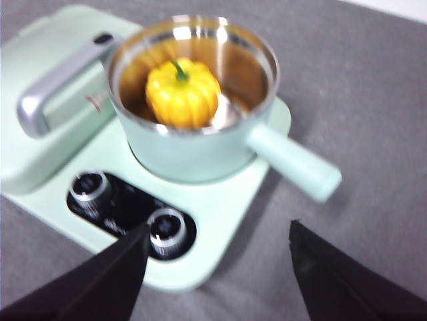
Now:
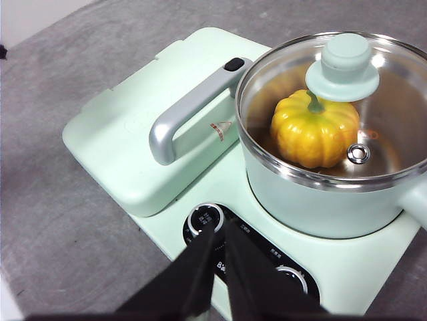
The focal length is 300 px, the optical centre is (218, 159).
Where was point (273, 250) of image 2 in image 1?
[155, 202]
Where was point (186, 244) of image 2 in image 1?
[71, 211]
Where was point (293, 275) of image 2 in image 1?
[172, 215]
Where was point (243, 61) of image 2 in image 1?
[110, 34]
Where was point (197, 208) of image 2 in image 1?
[79, 177]
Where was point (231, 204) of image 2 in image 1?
[113, 169]
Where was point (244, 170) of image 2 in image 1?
[125, 138]
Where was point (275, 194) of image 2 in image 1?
[151, 150]
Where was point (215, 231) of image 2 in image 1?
[100, 194]
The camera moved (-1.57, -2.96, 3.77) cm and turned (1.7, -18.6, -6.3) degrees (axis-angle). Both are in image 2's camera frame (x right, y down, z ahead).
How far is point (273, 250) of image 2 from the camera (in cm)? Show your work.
Same point in image 1: (155, 202)
Lens distortion: small
Without the rotation = (155, 202) rotated by (-1.7, 18.6, 6.3) degrees = (248, 209)
Shift in y = 209 - 250 = -41 px
Pixels from centre = 209 - 159 = 50 px
Depth = (focal length * move down - pixels from centre * move ahead) / shift = (300 * (-2.96) - 50 * 3.77) / (-41) = (-888 - 188.5) / (-41) = -1076.5 / (-41) = 26.3 cm
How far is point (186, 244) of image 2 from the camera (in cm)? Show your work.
Same point in image 1: (71, 211)
Lens distortion: small
Without the rotation = (71, 211) rotated by (-1.7, 18.6, 6.3) degrees = (173, 205)
Shift in y = 205 - 244 = -39 px
Pixels from centre = 205 - 159 = 46 px
Depth = (focal length * move down - pixels from centre * move ahead) / shift = (300 * (-2.96) - 46 * 3.77) / (-39) = (-888 - 173.42) / (-39) = -1061.42 / (-39) = 27.2 cm
